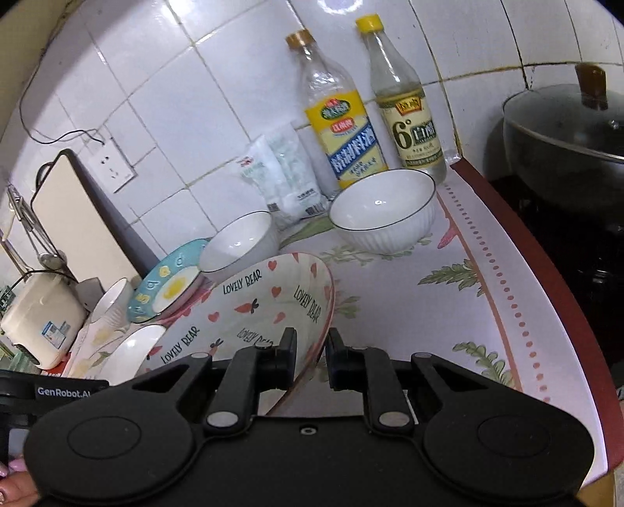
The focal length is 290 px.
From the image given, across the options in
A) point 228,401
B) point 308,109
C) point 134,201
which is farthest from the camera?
point 134,201

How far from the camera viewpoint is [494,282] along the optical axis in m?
0.22

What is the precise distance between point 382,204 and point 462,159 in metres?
0.18

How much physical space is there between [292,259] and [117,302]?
41.3 cm

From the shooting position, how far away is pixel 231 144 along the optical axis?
41.7cm

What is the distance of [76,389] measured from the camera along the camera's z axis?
11.4 cm

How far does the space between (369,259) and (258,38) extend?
1.107ft

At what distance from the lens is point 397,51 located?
0.27 meters

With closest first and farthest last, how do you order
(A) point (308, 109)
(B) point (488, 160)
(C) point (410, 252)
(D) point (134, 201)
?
(C) point (410, 252)
(A) point (308, 109)
(B) point (488, 160)
(D) point (134, 201)

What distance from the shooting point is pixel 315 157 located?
41.0 centimetres

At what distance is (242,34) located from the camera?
297mm

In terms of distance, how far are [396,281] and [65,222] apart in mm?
707

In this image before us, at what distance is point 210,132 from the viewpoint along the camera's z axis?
404 mm

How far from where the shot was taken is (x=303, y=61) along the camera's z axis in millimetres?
299

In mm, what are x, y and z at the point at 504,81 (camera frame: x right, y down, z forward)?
(295, -283, 289)

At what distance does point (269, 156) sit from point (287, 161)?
0.03 metres

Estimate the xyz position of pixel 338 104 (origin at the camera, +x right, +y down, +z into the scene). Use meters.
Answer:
(0.038, -0.202, 0.312)

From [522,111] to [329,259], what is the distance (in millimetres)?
311

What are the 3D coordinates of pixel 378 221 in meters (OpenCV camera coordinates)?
(0.083, -0.057, 0.332)

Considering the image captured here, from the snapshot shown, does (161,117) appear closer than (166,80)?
No

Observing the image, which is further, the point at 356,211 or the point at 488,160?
the point at 488,160

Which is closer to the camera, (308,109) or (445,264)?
(445,264)

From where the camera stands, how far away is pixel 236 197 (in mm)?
482
